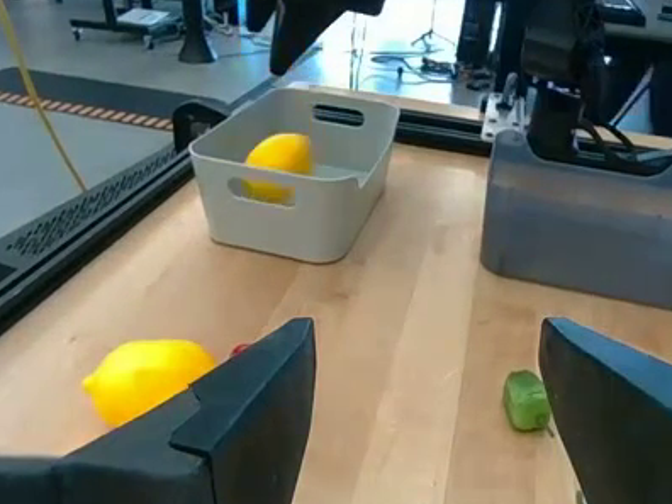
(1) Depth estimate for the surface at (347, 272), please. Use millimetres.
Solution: 453 mm
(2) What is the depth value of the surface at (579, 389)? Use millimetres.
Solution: 88 mm
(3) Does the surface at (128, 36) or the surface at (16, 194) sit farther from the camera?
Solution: the surface at (128, 36)
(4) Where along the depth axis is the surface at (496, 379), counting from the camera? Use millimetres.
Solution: 357 mm
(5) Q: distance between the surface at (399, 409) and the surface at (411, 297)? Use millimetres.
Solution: 112 mm
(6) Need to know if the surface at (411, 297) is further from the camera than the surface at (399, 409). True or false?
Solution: true
